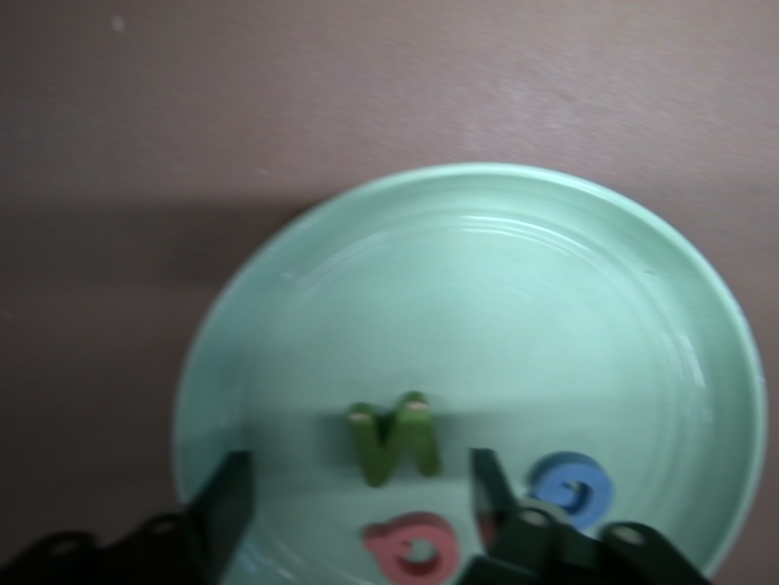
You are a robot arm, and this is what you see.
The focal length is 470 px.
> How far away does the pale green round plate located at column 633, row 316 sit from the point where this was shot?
0.167m
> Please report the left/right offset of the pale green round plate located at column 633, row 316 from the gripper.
Right 0.097m
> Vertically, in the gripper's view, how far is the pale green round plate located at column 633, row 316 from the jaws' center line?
Up 0.051m
